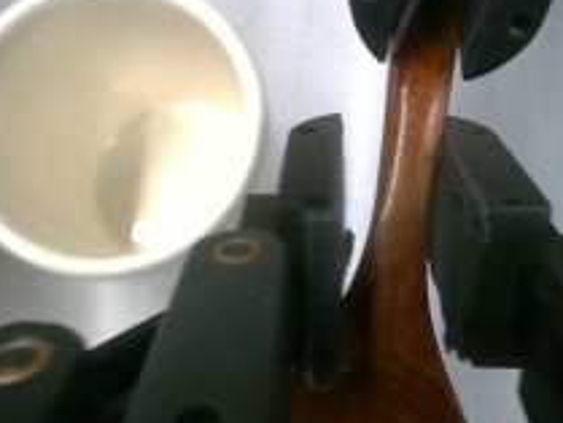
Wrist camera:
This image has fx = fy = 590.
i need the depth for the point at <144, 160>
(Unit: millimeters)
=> 185 mm
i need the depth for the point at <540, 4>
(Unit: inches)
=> 3.5 in
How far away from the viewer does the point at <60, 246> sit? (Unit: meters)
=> 0.126 m
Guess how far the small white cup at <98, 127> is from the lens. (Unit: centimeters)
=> 17.5 cm
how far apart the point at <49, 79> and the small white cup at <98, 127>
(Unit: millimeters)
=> 31 mm
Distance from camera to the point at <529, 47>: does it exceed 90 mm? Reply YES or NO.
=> YES
